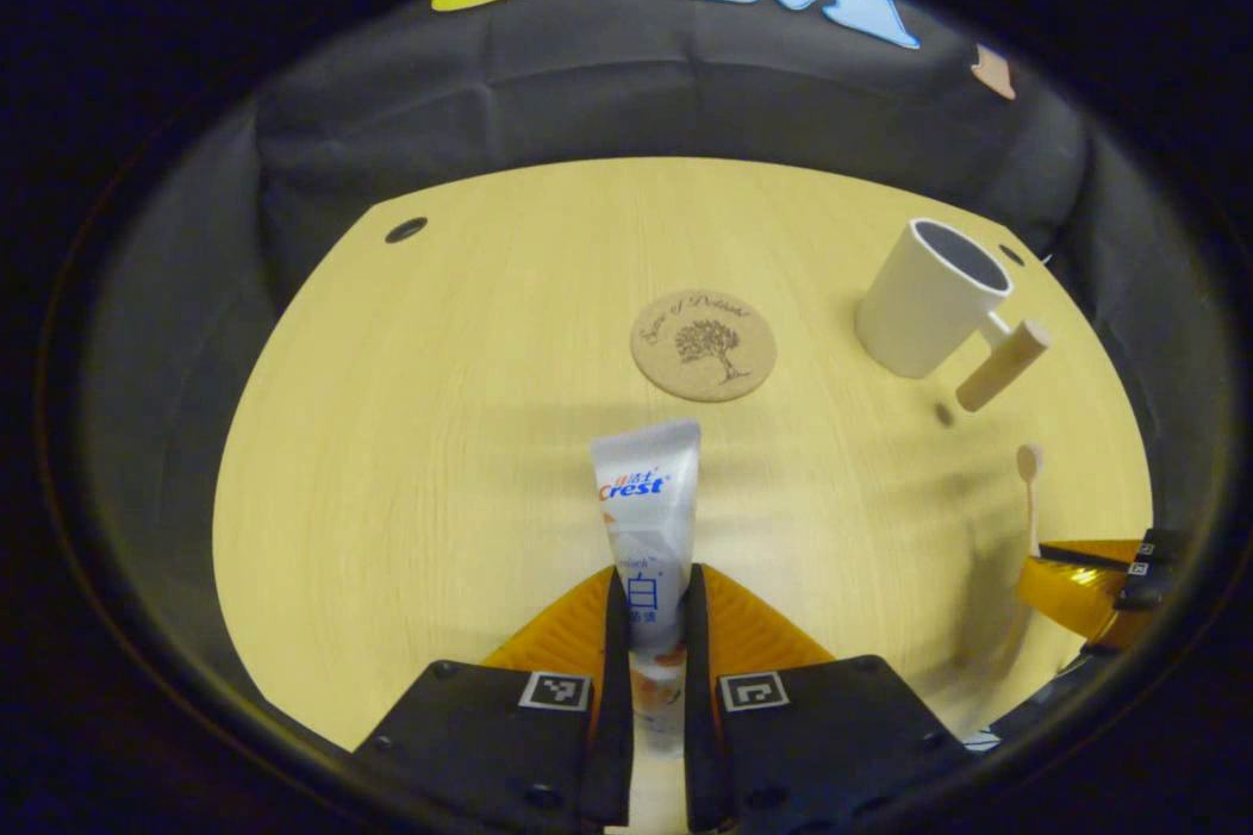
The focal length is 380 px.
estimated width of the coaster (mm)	101
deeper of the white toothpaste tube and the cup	cup
